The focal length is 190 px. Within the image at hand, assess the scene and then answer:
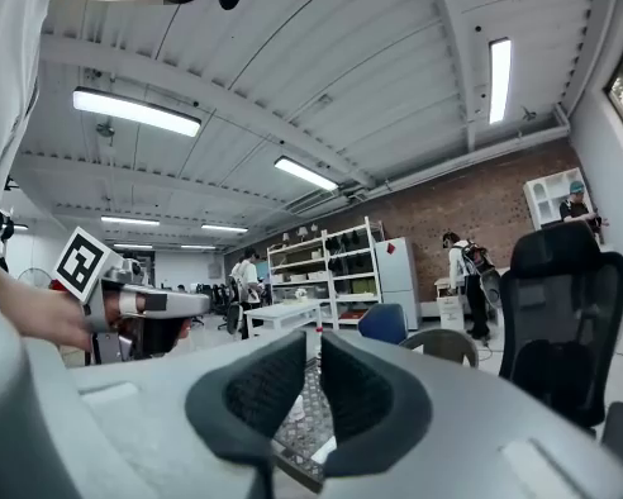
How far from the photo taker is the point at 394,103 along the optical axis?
5.669 ft

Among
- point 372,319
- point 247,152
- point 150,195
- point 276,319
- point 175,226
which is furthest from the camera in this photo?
point 175,226

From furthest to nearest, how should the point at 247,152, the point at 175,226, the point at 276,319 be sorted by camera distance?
the point at 175,226, the point at 247,152, the point at 276,319

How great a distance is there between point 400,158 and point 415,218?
1.12 m

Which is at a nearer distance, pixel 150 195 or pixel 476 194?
pixel 476 194

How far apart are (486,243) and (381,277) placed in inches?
72.77

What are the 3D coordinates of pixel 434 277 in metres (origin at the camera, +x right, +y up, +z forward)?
(2.163, -0.527, 2.983)

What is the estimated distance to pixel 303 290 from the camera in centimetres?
253.0

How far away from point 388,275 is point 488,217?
1.95m

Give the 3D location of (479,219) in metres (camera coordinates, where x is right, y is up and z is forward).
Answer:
(2.752, 0.448, 2.476)

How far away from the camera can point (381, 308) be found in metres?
1.47

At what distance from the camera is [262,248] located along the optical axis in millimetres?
5664

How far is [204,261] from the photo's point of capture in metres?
5.12

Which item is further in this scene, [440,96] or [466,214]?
[466,214]

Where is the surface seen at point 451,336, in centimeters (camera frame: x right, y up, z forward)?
(81.7, -52.4, 92.2)

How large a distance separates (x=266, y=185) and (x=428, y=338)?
3354 millimetres

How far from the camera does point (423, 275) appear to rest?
3.12 meters

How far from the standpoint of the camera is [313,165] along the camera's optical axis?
292.4 cm

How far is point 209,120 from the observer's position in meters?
1.72

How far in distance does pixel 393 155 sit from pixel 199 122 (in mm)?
2847

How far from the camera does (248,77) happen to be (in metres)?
1.30

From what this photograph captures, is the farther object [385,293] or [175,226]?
[175,226]

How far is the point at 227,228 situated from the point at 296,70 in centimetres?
383.4
